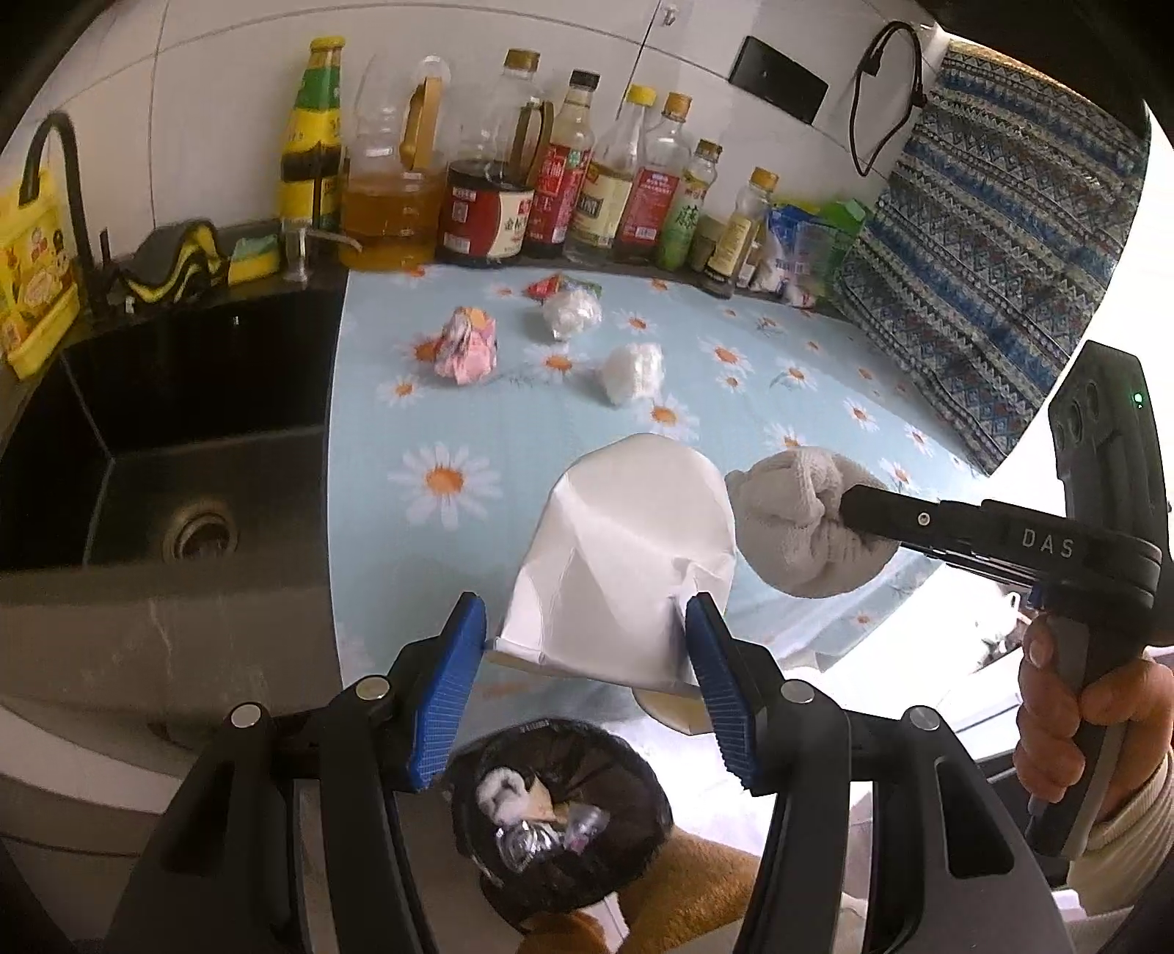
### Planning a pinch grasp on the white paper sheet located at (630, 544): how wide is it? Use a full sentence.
A gripper closing on the white paper sheet located at (630, 544) needs an opening of about 6.3 centimeters.

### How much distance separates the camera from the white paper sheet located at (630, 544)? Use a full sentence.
The distance between the lens and the white paper sheet located at (630, 544) is 13.5 centimeters.

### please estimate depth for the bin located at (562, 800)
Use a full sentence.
The bin located at (562, 800) lies at roughly 54.0 centimeters from the camera.

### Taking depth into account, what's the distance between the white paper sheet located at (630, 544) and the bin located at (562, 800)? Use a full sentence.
From the white paper sheet located at (630, 544) to the bin located at (562, 800) it is 59.2 centimeters.

